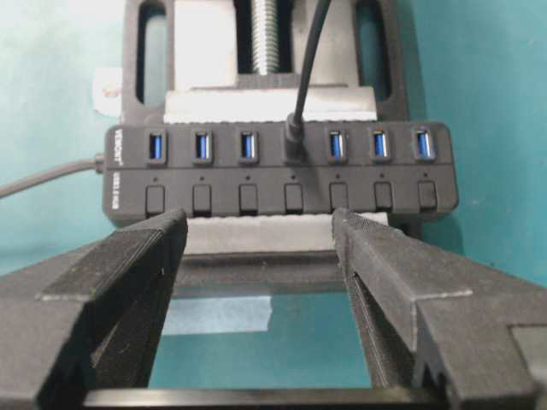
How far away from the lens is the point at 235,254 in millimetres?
245

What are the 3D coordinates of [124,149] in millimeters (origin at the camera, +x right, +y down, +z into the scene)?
(-66, -28, 251)

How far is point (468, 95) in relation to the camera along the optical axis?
1.084ft

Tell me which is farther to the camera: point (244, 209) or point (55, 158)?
point (55, 158)

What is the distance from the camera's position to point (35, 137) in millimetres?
312

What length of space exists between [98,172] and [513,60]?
253 mm

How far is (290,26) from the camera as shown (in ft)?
1.023

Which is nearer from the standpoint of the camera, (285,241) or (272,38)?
(285,241)

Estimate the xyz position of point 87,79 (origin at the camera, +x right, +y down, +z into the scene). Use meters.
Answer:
(-0.106, -0.077, 0.322)

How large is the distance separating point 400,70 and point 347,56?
40 mm

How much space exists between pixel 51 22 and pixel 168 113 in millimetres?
129

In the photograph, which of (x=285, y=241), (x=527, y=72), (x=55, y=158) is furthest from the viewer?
(x=527, y=72)

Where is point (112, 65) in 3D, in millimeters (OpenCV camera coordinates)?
(-92, -86, 325)

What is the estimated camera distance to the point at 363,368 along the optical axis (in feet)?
0.939

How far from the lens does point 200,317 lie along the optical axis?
28.9cm

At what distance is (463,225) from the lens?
308 mm

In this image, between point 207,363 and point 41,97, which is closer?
point 207,363

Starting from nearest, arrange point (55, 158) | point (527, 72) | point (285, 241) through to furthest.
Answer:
point (285, 241), point (55, 158), point (527, 72)

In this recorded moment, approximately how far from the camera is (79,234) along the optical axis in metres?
0.298

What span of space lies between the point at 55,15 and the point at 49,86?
0.048 metres

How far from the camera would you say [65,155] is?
12.18 inches

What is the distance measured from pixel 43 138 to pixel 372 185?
0.609 feet

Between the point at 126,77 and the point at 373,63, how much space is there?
0.477ft
